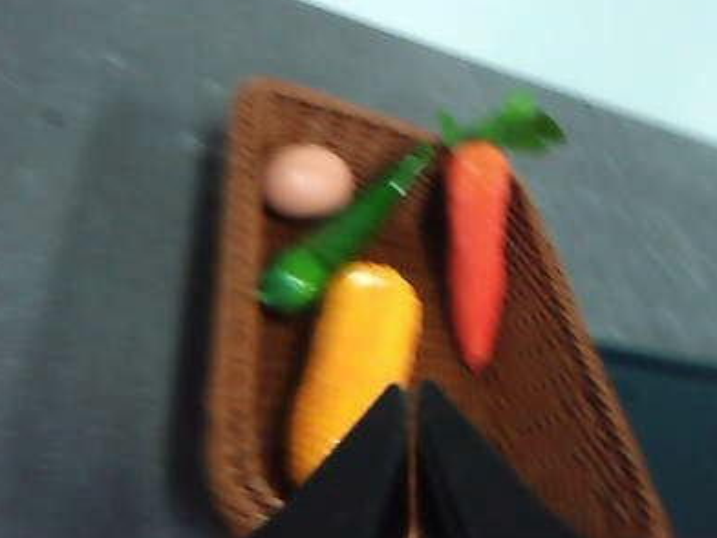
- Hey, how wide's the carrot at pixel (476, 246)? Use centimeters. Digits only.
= 3.4
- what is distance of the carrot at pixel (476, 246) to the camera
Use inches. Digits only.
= 18.9
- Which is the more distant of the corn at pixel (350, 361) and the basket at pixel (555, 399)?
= basket
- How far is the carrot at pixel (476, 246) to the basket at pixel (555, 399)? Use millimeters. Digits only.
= 103
